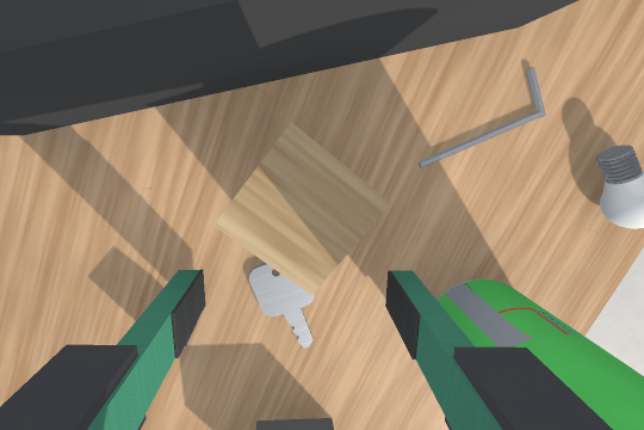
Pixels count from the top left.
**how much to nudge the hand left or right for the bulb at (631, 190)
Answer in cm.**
right: 13.7 cm

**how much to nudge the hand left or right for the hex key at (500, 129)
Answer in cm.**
right: 8.8 cm

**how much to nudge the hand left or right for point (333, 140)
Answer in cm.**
right: 1.6 cm

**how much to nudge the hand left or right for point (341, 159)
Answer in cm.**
right: 2.0 cm

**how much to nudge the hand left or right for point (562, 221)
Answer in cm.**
right: 12.5 cm

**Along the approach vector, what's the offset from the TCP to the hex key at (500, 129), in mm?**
~8 mm

